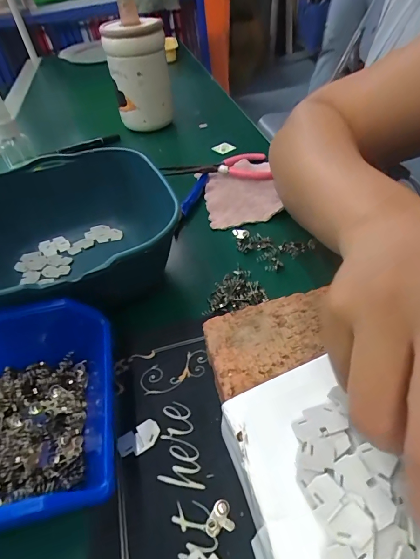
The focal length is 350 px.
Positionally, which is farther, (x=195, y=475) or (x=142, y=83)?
(x=142, y=83)

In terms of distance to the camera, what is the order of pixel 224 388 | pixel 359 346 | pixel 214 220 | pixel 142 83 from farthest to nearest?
pixel 142 83
pixel 214 220
pixel 224 388
pixel 359 346

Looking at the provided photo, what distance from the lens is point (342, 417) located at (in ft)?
0.54

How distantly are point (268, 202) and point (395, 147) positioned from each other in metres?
0.14

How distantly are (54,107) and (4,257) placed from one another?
76.6cm

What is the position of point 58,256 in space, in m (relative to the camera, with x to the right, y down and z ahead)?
(-0.149, -0.022, 0.343)

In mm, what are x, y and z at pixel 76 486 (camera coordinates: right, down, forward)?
(-69, 107, 181)

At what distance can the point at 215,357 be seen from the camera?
0.20m

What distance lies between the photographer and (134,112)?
1.801ft

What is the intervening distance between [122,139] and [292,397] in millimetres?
504

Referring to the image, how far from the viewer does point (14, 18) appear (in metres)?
1.02

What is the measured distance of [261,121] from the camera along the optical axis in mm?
1342

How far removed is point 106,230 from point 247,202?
6.27 inches

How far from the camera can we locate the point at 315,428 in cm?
16.4

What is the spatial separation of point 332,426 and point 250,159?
14.90 inches

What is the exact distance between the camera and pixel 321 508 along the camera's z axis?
141 mm

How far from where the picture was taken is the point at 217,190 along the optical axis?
414 mm

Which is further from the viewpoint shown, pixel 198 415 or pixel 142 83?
pixel 142 83

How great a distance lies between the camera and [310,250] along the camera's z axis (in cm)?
33.1

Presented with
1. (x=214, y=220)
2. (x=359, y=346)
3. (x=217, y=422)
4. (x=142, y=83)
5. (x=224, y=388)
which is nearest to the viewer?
(x=359, y=346)

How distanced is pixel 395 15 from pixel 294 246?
1.32 m

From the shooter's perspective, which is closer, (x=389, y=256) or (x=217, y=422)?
(x=389, y=256)

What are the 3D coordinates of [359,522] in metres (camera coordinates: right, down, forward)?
(0.057, 0.093, 0.134)
